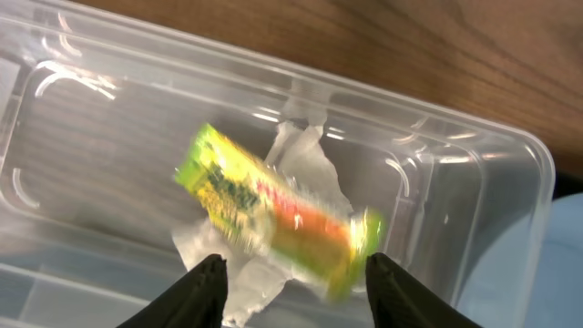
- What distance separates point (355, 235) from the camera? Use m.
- Estimated at 0.162 m.
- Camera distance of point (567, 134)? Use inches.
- Looks like 9.2 in.
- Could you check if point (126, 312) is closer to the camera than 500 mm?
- yes
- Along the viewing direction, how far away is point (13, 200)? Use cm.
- 21.6 cm from the camera.
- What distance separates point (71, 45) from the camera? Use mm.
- Looks like 213 mm.
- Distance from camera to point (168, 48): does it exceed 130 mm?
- yes
